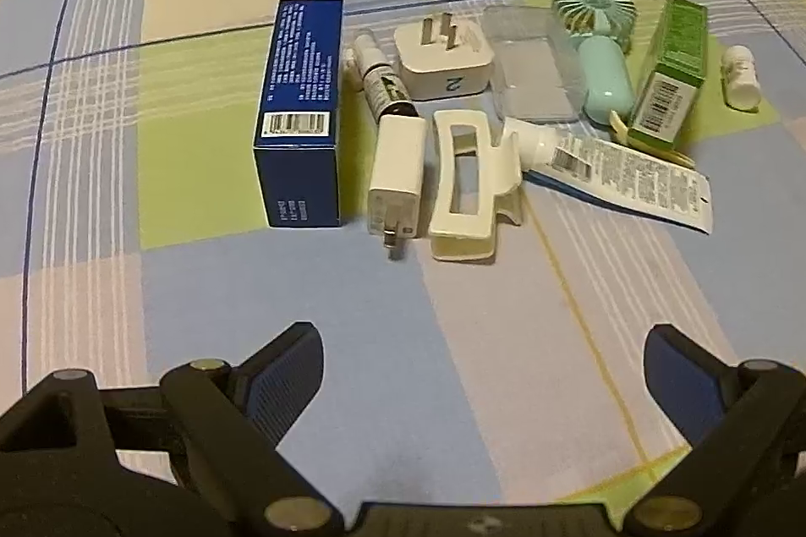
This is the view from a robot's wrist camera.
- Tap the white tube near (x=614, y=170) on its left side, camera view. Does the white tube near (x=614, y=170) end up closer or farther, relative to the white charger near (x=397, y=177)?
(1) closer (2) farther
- 2
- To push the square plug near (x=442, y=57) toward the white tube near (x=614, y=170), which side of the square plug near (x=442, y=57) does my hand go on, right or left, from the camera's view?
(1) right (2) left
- 2
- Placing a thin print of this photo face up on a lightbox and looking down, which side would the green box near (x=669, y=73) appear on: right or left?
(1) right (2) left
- 1
